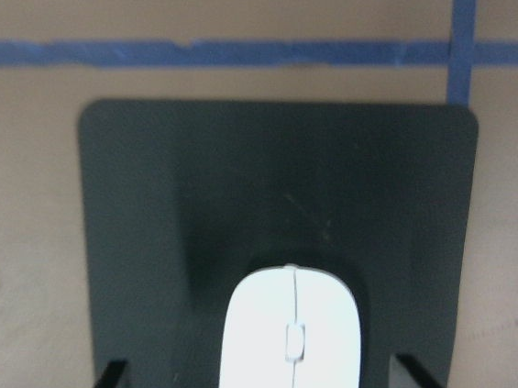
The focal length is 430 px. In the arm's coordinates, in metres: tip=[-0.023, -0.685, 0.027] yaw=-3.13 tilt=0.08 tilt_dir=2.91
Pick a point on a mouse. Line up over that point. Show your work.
Mouse: at (291, 360)
Going straight down, the gripper lands at: (255, 360)
Error right in the picture ≈ 0.014 m
Error up in the picture ≈ 0.000 m
Picture right, in the arm's axes = (cos(yaw), sin(yaw)) = (cos(-3.13), sin(-3.13)) = (-1.000, -0.012)
Picture up, in the arm's axes = (-sin(yaw), cos(yaw)) = (0.012, -1.000)
Move = error right × picture right + error up × picture up = 0.014 × (-1.000, -0.012) + 0.000 × (0.012, -1.000) = (-0.014, 0.000) m
Target = tip + move = (-0.023, -0.685) + (-0.014, 0.000) = (-0.037, -0.685) m
Length of the move = √((-0.014)² + 0.000²) = 0.014 m
Lined up already (within 0.02 m)? 0.014 < 0.02, so yes
